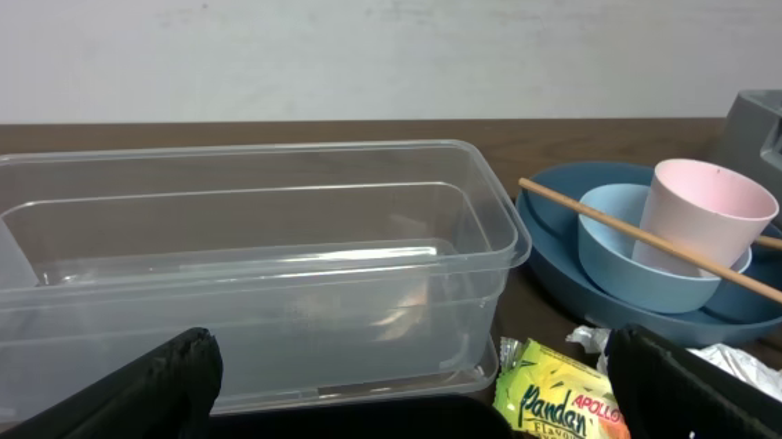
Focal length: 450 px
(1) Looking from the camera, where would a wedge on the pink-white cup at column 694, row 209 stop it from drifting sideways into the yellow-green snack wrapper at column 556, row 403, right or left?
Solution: left
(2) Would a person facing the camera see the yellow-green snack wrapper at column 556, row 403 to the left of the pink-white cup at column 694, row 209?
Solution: no
